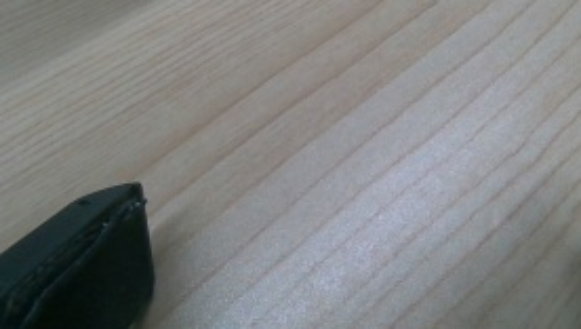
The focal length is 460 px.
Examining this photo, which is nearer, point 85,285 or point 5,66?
point 85,285

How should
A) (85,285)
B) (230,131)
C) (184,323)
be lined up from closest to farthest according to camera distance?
(85,285)
(184,323)
(230,131)

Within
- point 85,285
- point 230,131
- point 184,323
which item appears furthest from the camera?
point 230,131

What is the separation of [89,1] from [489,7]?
0.120 meters

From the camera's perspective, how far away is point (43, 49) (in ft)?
0.446

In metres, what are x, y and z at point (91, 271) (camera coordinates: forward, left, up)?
(0.069, 0.029, -0.016)

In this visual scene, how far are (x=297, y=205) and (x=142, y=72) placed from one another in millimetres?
59

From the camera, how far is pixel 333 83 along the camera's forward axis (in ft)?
0.405

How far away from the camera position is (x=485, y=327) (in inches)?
3.62

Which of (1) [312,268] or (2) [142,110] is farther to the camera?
(2) [142,110]

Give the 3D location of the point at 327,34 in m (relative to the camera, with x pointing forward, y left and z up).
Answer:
(0.131, -0.011, 0.037)

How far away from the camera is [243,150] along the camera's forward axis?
0.380 ft

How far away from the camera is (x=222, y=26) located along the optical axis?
13.5 centimetres

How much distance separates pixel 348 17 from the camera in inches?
5.26

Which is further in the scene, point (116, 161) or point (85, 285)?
point (116, 161)

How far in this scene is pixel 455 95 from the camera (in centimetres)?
11.9

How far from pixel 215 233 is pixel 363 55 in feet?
0.206

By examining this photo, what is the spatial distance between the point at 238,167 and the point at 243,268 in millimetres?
25

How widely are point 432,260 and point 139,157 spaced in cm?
7.5

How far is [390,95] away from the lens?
12.0cm

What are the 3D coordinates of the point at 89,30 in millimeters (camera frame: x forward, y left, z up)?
(138, 58, 39)

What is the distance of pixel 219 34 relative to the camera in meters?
0.134

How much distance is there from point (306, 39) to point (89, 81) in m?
0.061
